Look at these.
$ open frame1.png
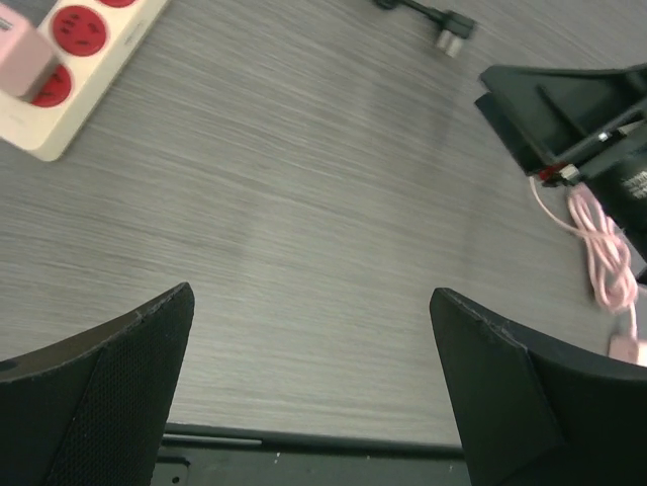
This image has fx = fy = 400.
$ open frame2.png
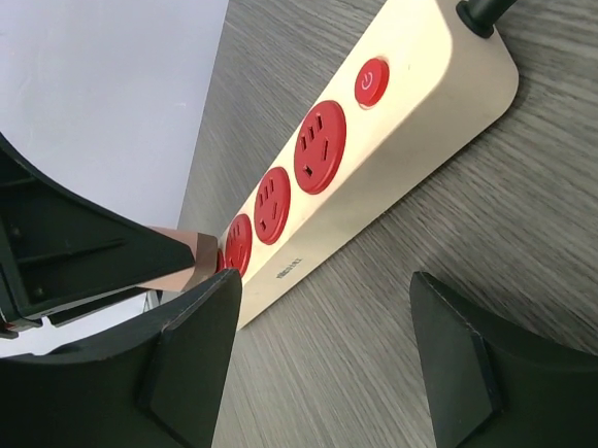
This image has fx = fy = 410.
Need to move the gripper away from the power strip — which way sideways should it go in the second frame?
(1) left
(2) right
(1) left

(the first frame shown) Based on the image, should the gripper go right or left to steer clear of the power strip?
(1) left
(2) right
(2) right

